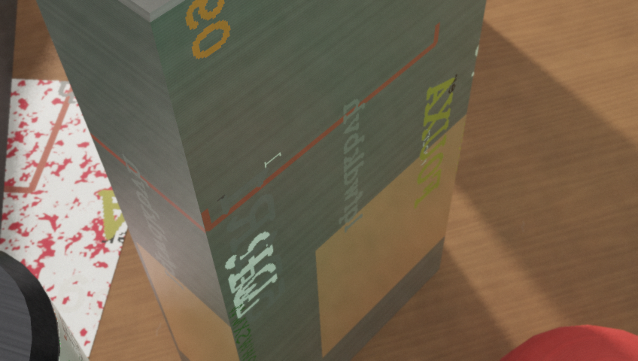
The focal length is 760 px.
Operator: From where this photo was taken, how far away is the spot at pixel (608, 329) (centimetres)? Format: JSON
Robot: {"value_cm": 22.3}
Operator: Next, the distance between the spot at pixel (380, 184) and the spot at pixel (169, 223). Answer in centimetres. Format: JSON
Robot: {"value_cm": 6.4}
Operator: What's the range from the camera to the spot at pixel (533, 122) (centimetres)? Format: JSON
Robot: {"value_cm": 34.5}
